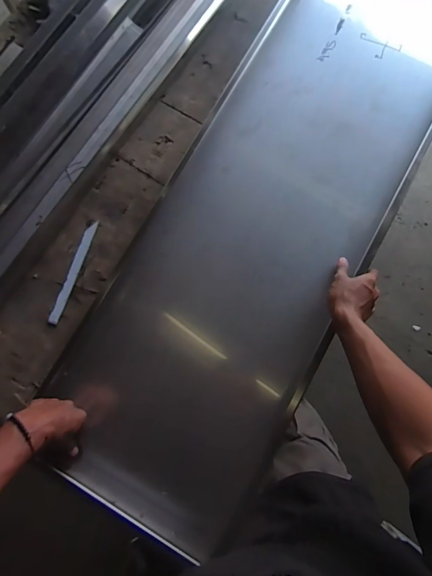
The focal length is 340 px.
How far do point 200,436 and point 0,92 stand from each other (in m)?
0.79

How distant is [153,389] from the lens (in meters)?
0.66

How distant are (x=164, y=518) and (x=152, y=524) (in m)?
0.02

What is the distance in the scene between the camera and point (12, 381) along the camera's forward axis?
64.3 cm

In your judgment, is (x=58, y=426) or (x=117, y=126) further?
(x=117, y=126)

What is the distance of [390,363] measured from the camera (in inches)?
17.14

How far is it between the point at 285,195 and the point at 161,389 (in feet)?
1.48

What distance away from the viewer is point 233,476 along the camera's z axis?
60.1 centimetres

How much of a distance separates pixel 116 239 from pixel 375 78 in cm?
63.3

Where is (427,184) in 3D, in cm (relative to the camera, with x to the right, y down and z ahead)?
(91.9, -45.1, 149.9)

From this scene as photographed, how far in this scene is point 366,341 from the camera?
48.0 centimetres

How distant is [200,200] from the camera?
0.67 metres

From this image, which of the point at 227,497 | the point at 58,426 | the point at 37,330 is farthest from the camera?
the point at 37,330

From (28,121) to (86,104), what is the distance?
0.12 metres

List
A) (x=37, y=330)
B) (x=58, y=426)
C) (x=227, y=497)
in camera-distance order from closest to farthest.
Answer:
1. (x=58, y=426)
2. (x=227, y=497)
3. (x=37, y=330)

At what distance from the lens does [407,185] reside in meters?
0.64

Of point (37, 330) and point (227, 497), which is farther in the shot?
point (37, 330)

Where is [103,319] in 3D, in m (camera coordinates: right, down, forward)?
(-0.209, 0.059, 0.641)

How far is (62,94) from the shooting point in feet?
2.31

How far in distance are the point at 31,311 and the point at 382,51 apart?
89.3 cm

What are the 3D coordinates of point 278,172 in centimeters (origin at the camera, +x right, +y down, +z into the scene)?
(12.6, -23.3, 69.8)

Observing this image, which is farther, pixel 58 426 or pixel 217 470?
pixel 217 470

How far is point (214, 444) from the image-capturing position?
2.068 ft
